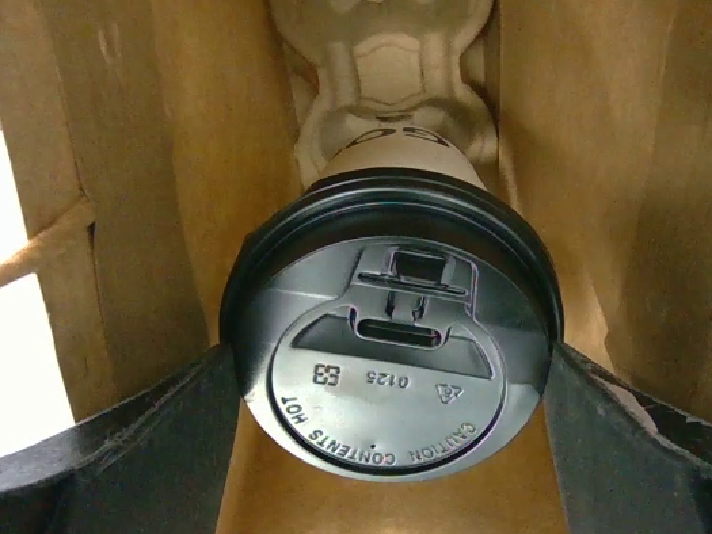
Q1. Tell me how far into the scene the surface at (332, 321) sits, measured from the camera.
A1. 5.4 inches

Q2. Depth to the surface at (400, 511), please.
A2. 7.6 inches

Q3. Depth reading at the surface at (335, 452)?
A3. 6.1 inches

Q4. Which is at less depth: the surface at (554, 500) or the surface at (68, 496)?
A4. the surface at (68, 496)

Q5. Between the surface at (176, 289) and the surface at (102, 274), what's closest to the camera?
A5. the surface at (102, 274)

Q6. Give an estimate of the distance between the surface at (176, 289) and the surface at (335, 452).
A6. 2.3 inches

